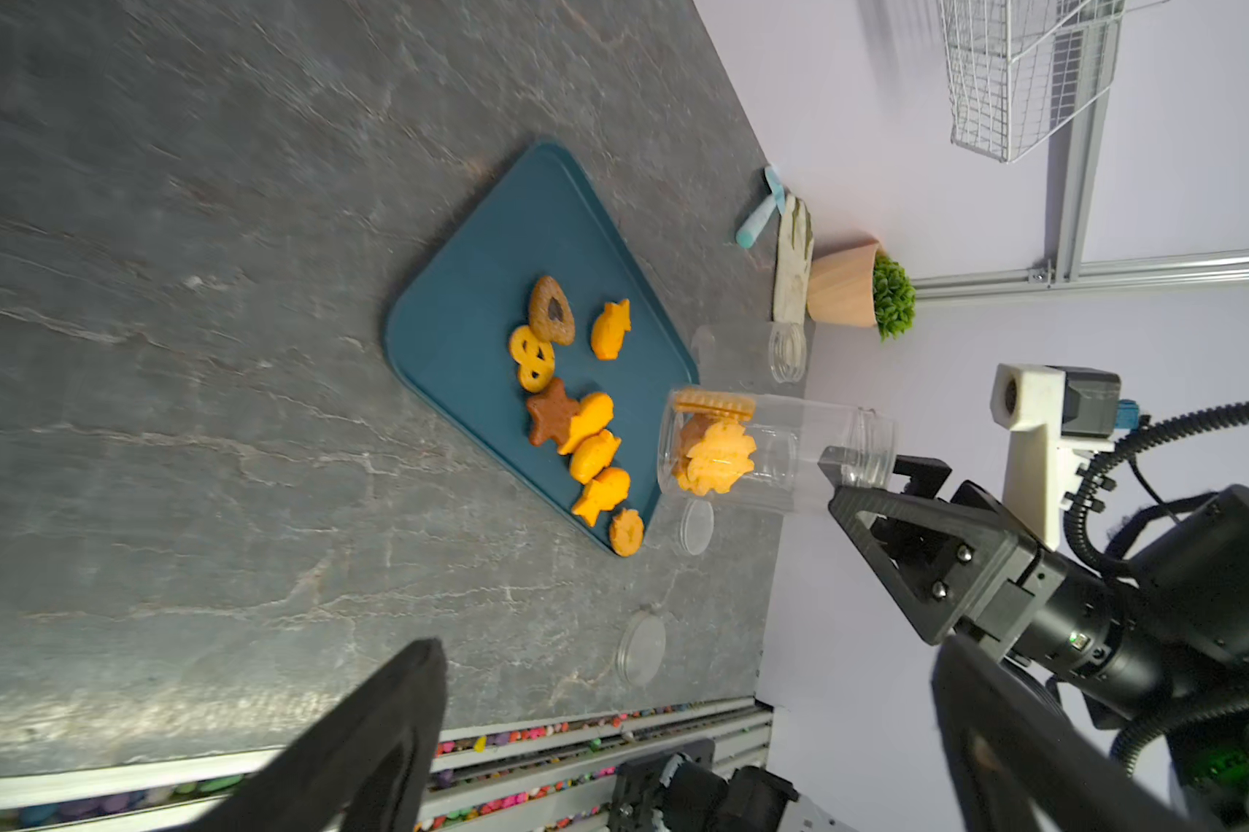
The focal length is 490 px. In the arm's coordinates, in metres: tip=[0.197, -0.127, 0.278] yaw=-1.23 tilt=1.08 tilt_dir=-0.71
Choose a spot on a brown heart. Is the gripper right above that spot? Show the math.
Brown heart: at (551, 310)
Where the gripper would land: (209, 501)
Error right in the picture: about 0.192 m
Error up in the picture: about 0.103 m
Picture right, in the arm's axes = (cos(yaw), sin(yaw)) = (cos(-1.23), sin(-1.23)) = (0.334, -0.942)
Picture up, in the arm's axes = (-sin(yaw), cos(yaw)) = (0.942, 0.334)
Move = error right * picture right + error up * picture up = 0.192 * (0.334, -0.942) + 0.103 * (0.942, 0.334) = (0.161, -0.146) m
New position = tip + move = (0.197, -0.127) + (0.161, -0.146) = (0.358, -0.273) m
Length of the move = sqrt(0.161^2 + (-0.146)^2) = 0.217 m
Lined up (within 0.02 m)? 0.217 >= 0.02, so no
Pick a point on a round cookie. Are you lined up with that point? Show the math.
Round cookie: at (625, 531)
Where the gripper would land: (209, 501)
Error right in the picture: about 0.282 m
Error up in the picture: about -0.080 m
Picture right, in the arm's axes = (cos(yaw), sin(yaw)) = (cos(-1.23), sin(-1.23)) = (0.334, -0.942)
Picture up, in the arm's axes = (-sin(yaw), cos(yaw)) = (0.942, 0.334)
Move = error right * picture right + error up * picture up = 0.282 * (0.334, -0.942) + (-0.080) * (0.942, 0.334) = (0.019, -0.292) m
New position = tip + move = (0.197, -0.127) + (0.019, -0.292) = (0.216, -0.419) m
Length of the move = sqrt(0.019^2 + (-0.292)^2) = 0.293 m
Lined up (within 0.02 m)? 0.293 >= 0.02, so no
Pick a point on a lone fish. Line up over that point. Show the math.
Lone fish: at (611, 327)
Where the gripper would land: (209, 501)
Error right in the picture: about 0.255 m
Error up in the picture: about 0.095 m
Picture right, in the arm's axes = (cos(yaw), sin(yaw)) = (cos(-1.23), sin(-1.23)) = (0.334, -0.942)
Picture up, in the arm's axes = (-sin(yaw), cos(yaw)) = (0.942, 0.334)
Move = error right * picture right + error up * picture up = 0.255 * (0.334, -0.942) + 0.095 * (0.942, 0.334) = (0.175, -0.208) m
New position = tip + move = (0.197, -0.127) + (0.175, -0.208) = (0.372, -0.335) m
Length of the move = sqrt(0.175^2 + (-0.208)^2) = 0.272 m
Lined up before the move (within 0.02 m)? 0.272 >= 0.02, so no
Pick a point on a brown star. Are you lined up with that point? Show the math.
Brown star: at (551, 416)
Where the gripper would land: (209, 501)
Error right in the picture: about 0.188 m
Error up in the picture: about 0.027 m
Picture right, in the arm's axes = (cos(yaw), sin(yaw)) = (cos(-1.23), sin(-1.23)) = (0.334, -0.942)
Picture up, in the arm's axes = (-sin(yaw), cos(yaw)) = (0.942, 0.334)
Move = error right * picture right + error up * picture up = 0.188 * (0.334, -0.942) + 0.027 * (0.942, 0.334) = (0.088, -0.168) m
New position = tip + move = (0.197, -0.127) + (0.088, -0.168) = (0.285, -0.295) m
Length of the move = sqrt(0.088^2 + (-0.168)^2) = 0.190 m
Lined up (within 0.02 m)? 0.190 >= 0.02, so no
